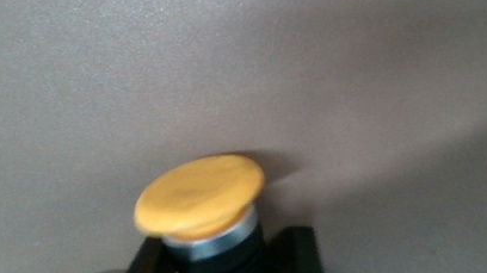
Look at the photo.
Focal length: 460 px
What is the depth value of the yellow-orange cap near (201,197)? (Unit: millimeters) 135 mm
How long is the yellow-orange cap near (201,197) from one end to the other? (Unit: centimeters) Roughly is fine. 4 cm
